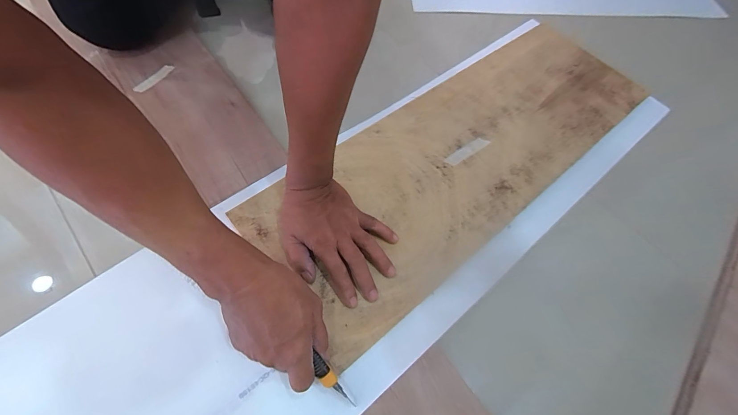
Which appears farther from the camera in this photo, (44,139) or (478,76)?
(478,76)

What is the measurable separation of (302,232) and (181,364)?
7.47 inches

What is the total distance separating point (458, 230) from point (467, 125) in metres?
0.187

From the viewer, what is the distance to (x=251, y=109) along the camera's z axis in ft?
1.706

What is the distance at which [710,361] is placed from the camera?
386mm

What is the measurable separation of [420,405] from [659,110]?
2.093 ft

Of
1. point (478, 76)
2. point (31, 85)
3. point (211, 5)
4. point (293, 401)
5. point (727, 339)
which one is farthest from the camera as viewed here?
point (478, 76)

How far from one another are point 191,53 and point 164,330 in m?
0.463

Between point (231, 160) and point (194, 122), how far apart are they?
97 mm

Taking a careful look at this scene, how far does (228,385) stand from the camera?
345 millimetres

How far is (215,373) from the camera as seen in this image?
1.145 feet

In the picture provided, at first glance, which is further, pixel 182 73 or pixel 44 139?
pixel 182 73

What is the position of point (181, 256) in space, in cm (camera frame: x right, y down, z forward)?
(-15.4, 4.0, 26.7)

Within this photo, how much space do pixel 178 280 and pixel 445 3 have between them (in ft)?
2.639

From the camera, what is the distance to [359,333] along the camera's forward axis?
36.7 centimetres

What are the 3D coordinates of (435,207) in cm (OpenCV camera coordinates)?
(9.2, 0.0, 45.0)

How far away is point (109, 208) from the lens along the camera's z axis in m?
0.243

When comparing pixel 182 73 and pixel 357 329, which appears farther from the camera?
pixel 182 73

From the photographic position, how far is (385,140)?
1.635 feet

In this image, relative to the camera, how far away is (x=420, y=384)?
35.9 cm

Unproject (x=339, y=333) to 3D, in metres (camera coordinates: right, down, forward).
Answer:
(-0.033, 0.142, 0.367)

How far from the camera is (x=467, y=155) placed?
0.495 metres

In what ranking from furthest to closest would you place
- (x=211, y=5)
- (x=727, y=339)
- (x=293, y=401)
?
(x=211, y=5) → (x=727, y=339) → (x=293, y=401)
